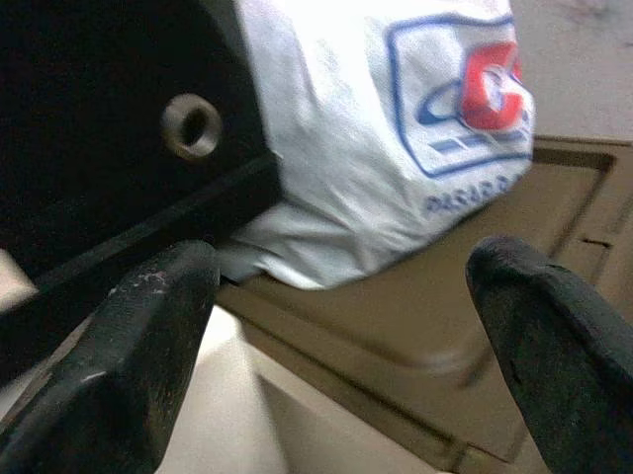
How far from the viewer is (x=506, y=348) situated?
83 mm

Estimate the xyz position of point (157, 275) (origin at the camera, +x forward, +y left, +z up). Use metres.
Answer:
(0.072, 0.029, -0.007)

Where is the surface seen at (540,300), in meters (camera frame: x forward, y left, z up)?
(0.070, -0.039, -0.011)

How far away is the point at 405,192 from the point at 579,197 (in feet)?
0.564

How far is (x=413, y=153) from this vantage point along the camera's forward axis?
10.91 inches

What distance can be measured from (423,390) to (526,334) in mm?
135

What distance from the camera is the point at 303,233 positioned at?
279 mm

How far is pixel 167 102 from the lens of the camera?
0.181 m

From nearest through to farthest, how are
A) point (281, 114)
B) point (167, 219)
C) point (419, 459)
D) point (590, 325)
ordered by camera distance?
point (590, 325) → point (419, 459) → point (167, 219) → point (281, 114)

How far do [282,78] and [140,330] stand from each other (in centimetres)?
22.3

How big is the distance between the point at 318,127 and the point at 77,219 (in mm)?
145

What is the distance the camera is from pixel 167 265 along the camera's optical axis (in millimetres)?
76

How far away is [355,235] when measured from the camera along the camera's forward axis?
27.6 centimetres

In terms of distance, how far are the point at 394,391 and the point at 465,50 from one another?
0.230 meters

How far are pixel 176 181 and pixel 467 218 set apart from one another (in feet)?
0.806

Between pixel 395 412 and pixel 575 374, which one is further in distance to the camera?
pixel 395 412

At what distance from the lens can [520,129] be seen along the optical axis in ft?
1.017

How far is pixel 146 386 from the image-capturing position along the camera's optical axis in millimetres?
62

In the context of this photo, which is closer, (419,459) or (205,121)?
(419,459)

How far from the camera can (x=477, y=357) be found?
0.215 metres

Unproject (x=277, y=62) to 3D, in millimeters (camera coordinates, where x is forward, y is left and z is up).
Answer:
(252, 26, 111)

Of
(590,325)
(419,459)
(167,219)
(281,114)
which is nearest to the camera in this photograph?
(590,325)

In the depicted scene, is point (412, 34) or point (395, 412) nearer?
point (395, 412)
